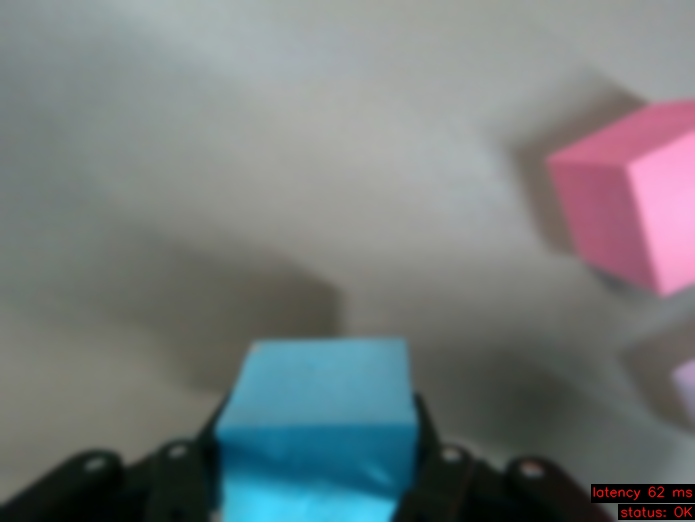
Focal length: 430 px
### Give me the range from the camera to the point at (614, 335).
24.0 centimetres.

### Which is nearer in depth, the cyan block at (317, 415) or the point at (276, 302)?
The cyan block at (317, 415).

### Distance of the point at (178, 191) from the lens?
20.1 centimetres.

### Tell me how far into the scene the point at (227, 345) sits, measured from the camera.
22.3 centimetres.

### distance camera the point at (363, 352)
16.0 centimetres.

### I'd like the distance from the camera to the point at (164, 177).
19.9 centimetres.

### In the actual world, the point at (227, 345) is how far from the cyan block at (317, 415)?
11.2 centimetres.

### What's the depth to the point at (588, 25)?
19.6 centimetres.

